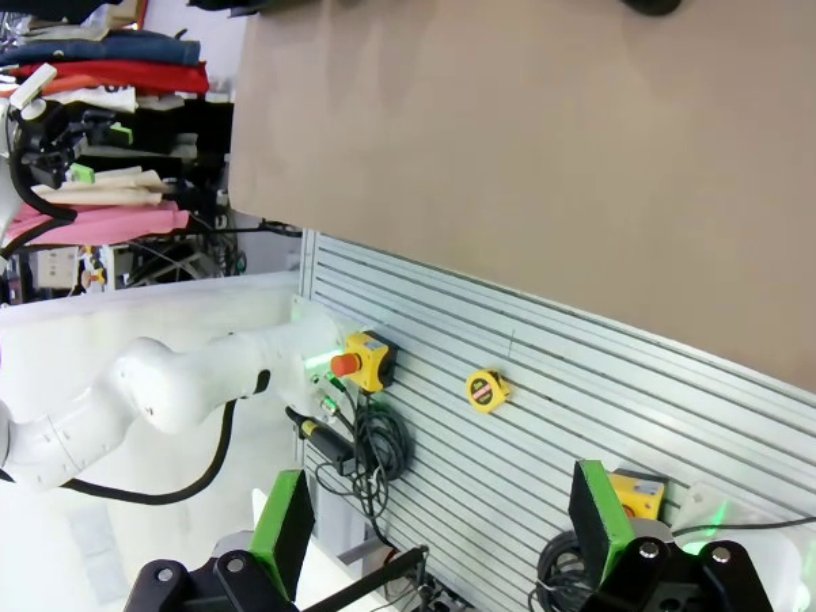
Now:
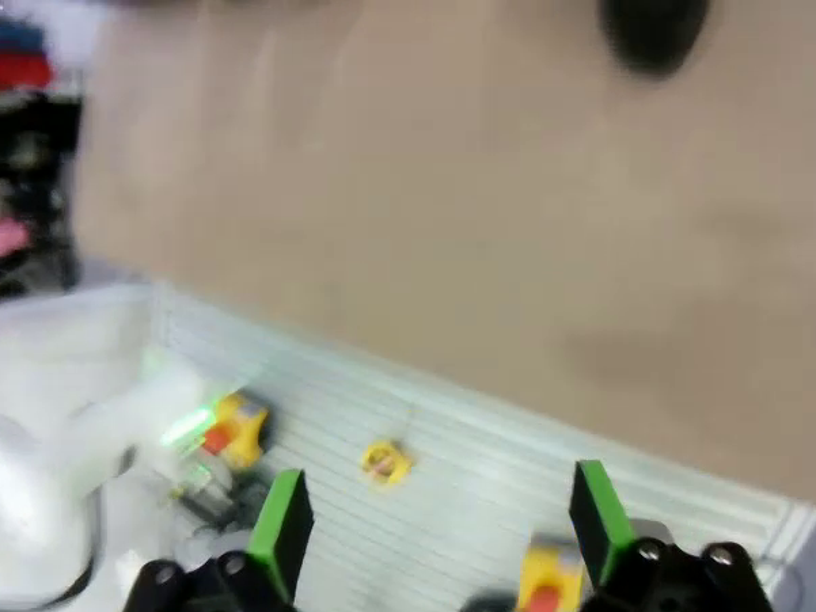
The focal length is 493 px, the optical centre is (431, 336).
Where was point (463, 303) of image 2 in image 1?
[527, 215]
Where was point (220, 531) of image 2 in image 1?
[340, 466]
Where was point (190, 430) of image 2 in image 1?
[320, 365]
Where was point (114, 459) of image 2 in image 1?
[248, 380]
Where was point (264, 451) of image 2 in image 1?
[383, 386]
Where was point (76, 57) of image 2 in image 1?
[229, 70]
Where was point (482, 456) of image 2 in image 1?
[570, 386]
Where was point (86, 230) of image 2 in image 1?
[239, 194]
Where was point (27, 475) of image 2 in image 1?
[165, 380]
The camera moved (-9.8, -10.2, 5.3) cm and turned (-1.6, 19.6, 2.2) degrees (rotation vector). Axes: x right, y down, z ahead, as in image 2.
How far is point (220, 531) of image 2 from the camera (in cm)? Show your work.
Same point in image 1: (340, 466)
Lens distortion: too large to triangulate
Depth ~ 77.6 cm
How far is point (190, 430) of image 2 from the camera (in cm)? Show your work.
Same point in image 1: (320, 365)
Lens distortion: too large to triangulate
Depth ~ 70.0 cm
